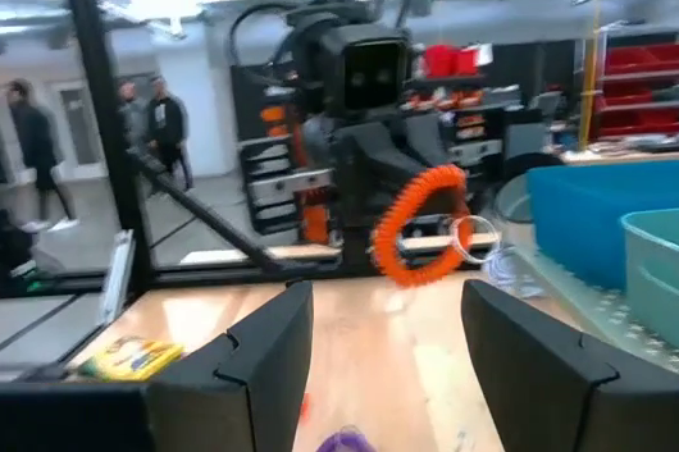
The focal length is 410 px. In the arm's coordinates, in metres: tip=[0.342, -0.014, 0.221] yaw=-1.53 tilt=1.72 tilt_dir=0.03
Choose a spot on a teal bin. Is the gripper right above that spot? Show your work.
Teal bin: at (670, 296)
Where the gripper would land: below the image
Gap right in the image: about 0.149 m
Gap up in the image: about 0.091 m
Image right, in the arm's axes = (cos(yaw), sin(yaw)) = (cos(-1.53), sin(-1.53)) = (0.041, -0.999)
Image up, in the arm's axes = (-sin(yaw), cos(yaw)) = (0.999, 0.041)
Move = gap right * image right + gap up * image up = 0.149 * (0.041, -0.999) + 0.091 * (0.999, 0.041) = (0.097, -0.145) m
New position = tip + move = (0.342, -0.014) + (0.097, -0.145) = (0.439, -0.159) m
Length of the move = sqrt(0.097^2 + (-0.145)^2) = 0.174 m
Lined up (within 0.02 m)? 0.174 >= 0.02, so no
